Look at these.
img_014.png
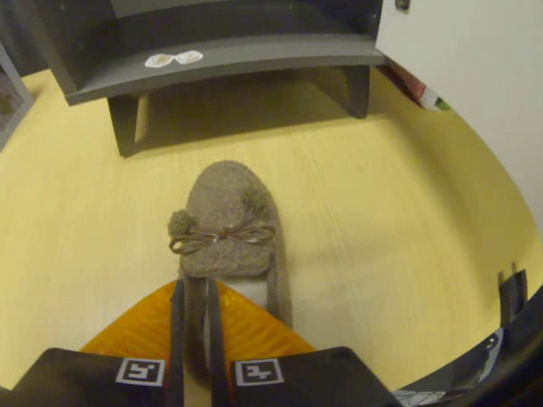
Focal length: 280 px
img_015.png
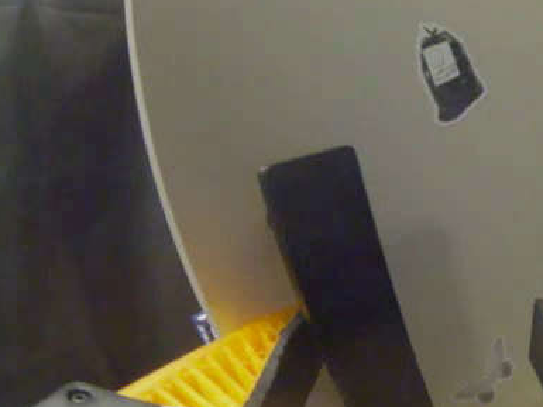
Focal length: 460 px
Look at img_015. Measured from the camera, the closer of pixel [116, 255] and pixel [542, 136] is pixel [542, 136].
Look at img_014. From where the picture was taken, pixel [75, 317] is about 19.4 centimetres away.
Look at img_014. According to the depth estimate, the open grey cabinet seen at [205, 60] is 22.7 centimetres from the camera.
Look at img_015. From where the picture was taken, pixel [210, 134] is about 14.6 centimetres away.
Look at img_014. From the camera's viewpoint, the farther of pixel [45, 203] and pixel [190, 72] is pixel [45, 203].
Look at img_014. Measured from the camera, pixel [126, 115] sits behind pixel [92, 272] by 5.2 centimetres.
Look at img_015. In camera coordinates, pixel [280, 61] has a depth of 15.4 centimetres.
